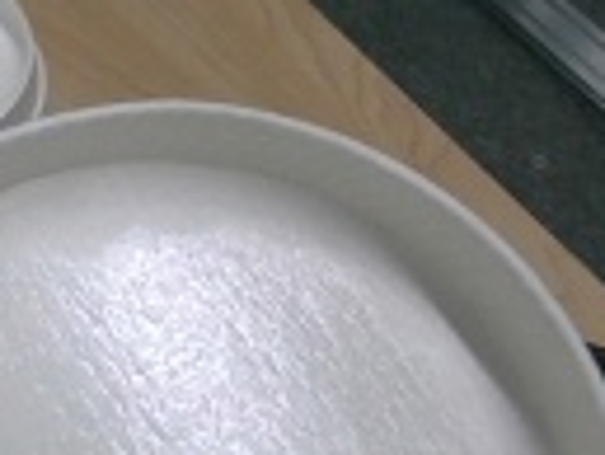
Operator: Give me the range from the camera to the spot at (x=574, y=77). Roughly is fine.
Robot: 1473 mm
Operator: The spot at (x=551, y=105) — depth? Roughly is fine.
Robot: 1459 mm
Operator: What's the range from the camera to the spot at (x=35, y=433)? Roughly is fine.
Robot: 73 mm
